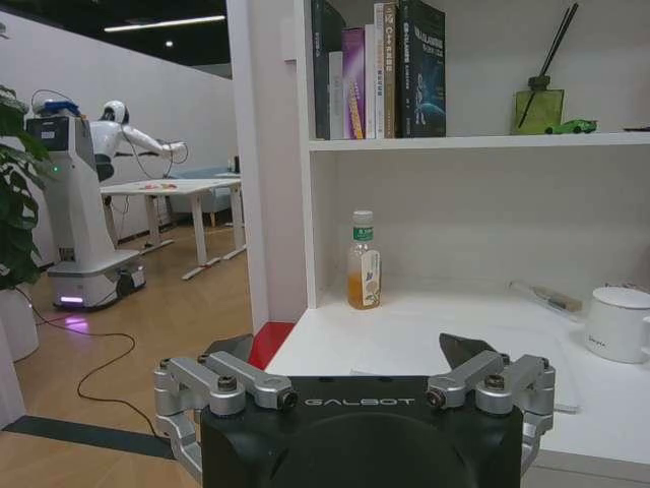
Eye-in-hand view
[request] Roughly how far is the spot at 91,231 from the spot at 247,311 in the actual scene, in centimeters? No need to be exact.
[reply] 110 centimeters or so.
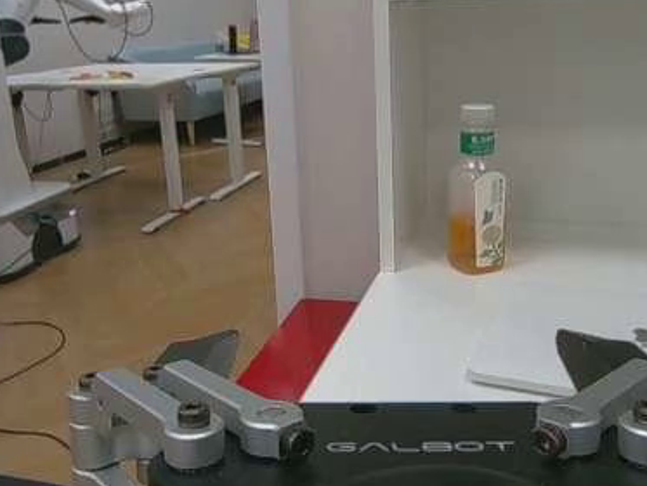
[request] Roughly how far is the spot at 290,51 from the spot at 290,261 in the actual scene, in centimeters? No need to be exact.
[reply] 32 centimeters or so.
